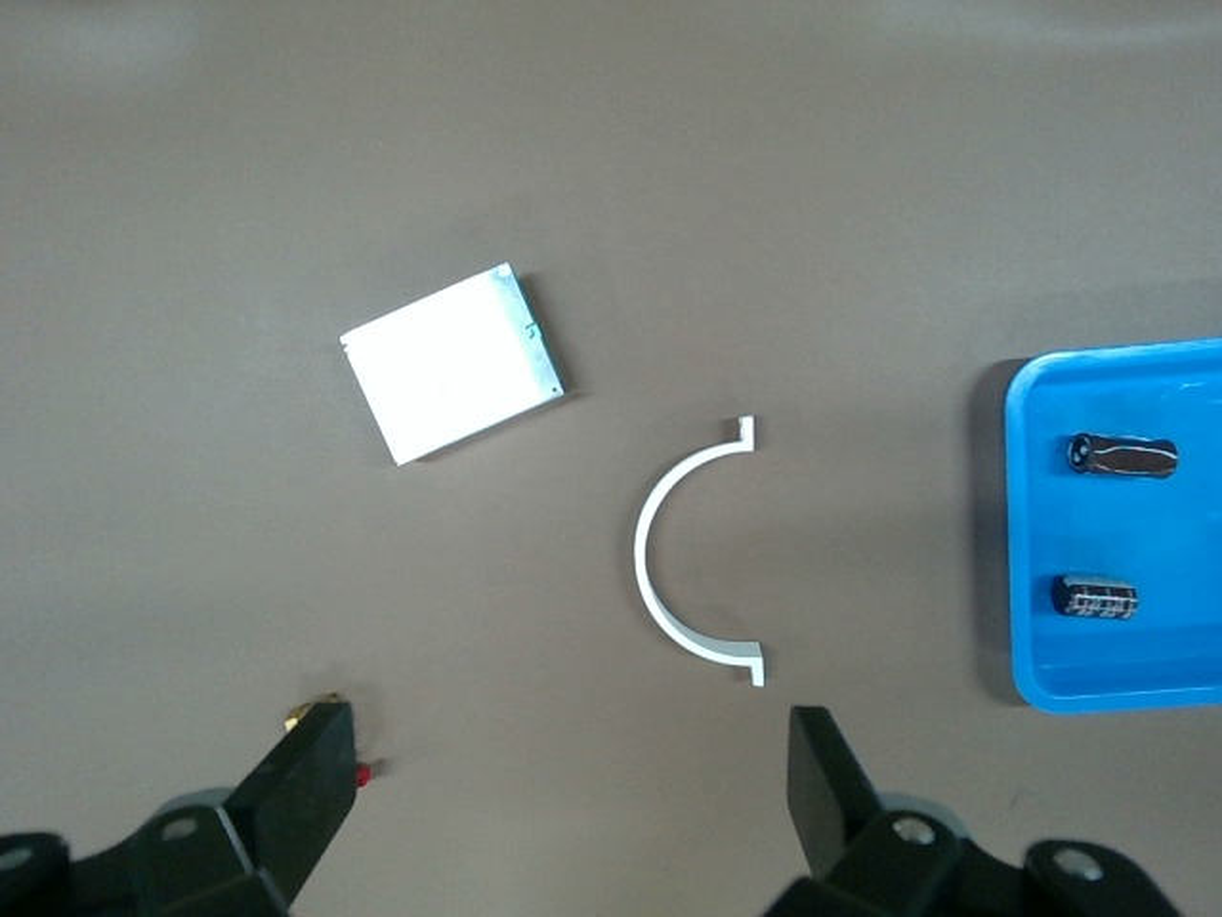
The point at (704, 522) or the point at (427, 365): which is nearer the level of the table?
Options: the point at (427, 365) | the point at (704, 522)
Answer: the point at (704, 522)
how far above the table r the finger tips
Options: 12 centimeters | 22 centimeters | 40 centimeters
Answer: 40 centimeters
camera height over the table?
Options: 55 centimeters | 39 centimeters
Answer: 55 centimeters
